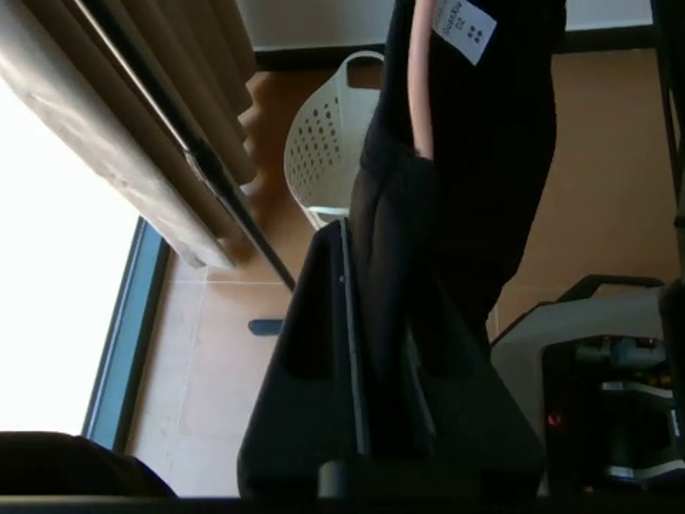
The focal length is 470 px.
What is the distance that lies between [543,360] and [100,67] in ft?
3.152

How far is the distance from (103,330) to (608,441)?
4.173 feet

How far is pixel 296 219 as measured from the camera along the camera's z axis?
1403mm

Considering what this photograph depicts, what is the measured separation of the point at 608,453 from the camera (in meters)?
0.875

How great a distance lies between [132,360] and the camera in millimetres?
1254

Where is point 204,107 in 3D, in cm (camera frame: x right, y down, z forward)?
(-31.7, -34.3, 105.0)

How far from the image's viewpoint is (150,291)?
1.337m

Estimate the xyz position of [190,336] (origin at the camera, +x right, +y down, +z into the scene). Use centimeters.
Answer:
(-43.4, 22.5, 130.3)

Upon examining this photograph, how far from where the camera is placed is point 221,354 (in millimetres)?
1270

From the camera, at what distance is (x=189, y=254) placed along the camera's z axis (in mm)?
1268

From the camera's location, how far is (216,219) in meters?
1.223

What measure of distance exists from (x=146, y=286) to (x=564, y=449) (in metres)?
1.129

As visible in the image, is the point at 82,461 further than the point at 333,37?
No

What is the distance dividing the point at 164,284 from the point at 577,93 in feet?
4.507

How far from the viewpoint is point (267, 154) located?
151.2cm

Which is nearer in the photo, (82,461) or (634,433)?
(82,461)

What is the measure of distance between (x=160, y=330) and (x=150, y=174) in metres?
0.583

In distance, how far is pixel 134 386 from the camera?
4.122ft

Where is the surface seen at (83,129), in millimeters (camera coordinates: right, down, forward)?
(-430, -212, 749)

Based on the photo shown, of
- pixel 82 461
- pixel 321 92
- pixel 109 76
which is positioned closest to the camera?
pixel 82 461

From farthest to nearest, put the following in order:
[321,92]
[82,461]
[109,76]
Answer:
[321,92] → [109,76] → [82,461]

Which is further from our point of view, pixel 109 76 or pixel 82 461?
pixel 109 76

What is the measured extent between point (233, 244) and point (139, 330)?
361mm
